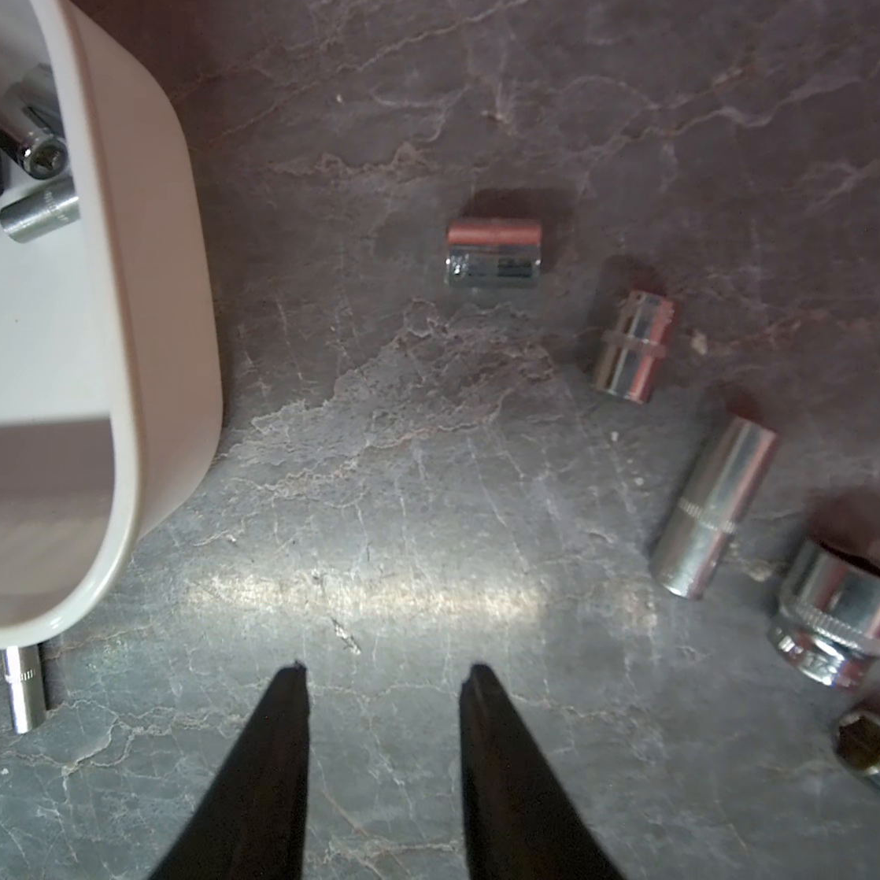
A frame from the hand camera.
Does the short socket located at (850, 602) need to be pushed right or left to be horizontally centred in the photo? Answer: left
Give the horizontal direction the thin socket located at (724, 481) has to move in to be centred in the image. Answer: left
